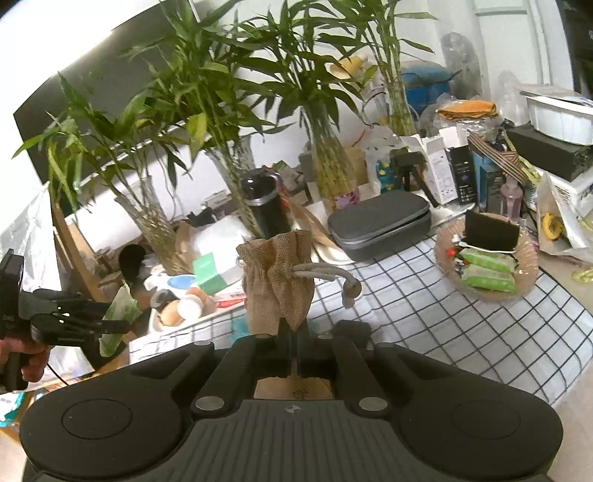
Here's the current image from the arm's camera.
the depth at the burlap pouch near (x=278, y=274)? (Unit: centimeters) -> The depth of the burlap pouch near (x=278, y=274) is 13.0 cm.
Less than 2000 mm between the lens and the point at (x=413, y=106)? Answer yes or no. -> Yes.
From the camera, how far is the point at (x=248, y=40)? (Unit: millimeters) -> The estimated depth of the point at (x=248, y=40) from the camera is 459 mm.
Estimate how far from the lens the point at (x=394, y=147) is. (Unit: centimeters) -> From where the picture was taken, the point at (x=394, y=147) is about 64.5 cm away.
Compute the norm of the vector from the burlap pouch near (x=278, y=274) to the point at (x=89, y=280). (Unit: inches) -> Going straight from the burlap pouch near (x=278, y=274) to the point at (x=89, y=280) covers 34.2 in.
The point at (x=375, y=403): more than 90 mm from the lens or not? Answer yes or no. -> No.
